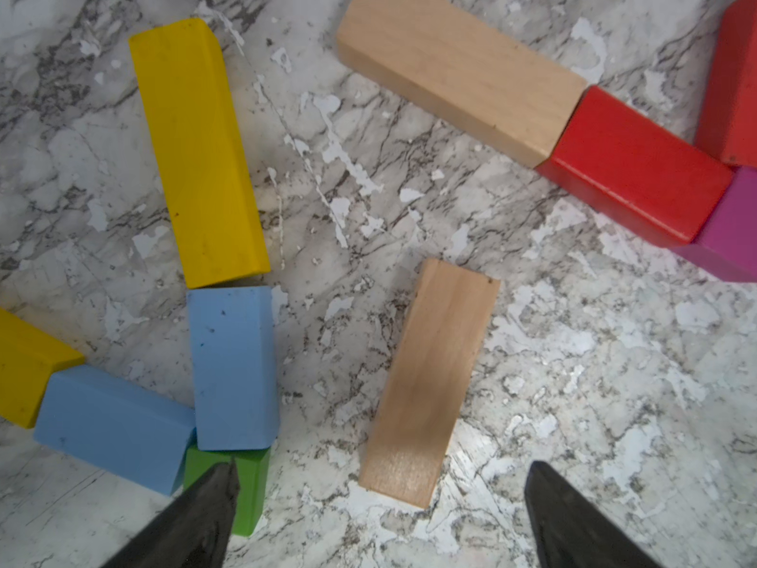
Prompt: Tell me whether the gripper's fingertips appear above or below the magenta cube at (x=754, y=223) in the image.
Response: Below

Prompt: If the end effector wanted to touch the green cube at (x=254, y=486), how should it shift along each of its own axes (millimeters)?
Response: Left 47 mm, down 32 mm, forward 18 mm

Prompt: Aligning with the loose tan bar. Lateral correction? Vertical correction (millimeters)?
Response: Right 21 mm, up 2 mm

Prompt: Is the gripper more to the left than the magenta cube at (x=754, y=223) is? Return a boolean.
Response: True

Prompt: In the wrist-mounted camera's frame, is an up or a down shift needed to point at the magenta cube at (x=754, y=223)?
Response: Up

